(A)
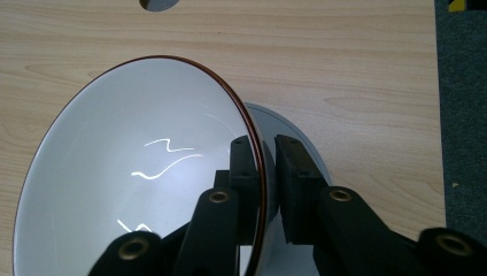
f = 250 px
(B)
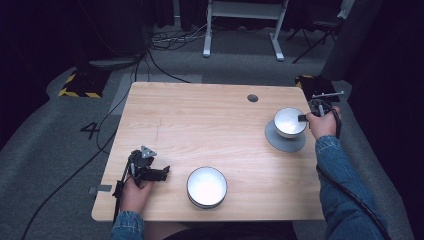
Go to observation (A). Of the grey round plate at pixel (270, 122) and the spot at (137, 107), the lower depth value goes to the spot at (137, 107).
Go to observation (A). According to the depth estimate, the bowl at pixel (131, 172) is 6.7 inches from the camera.
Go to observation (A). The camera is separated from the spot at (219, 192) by 2.8 inches.
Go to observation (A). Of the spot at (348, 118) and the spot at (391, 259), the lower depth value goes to the spot at (391, 259).
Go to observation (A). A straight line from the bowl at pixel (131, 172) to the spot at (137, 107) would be 1.9 inches long.
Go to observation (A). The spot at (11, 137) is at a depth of 9.0 inches.
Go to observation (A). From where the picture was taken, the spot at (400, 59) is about 7.8 inches away.
